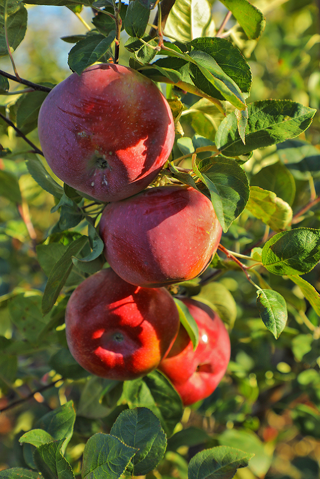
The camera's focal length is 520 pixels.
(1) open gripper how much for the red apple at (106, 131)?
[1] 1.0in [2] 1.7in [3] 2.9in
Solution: 3
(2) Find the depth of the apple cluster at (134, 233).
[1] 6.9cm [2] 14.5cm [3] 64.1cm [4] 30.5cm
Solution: 4
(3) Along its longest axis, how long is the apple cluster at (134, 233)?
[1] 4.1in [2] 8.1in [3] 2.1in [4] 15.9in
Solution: 2
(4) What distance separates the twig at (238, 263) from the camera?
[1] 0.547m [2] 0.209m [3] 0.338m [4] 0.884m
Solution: 3
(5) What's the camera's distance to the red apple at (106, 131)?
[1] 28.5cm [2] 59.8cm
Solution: 1
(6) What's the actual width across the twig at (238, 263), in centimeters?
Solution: 0.3cm
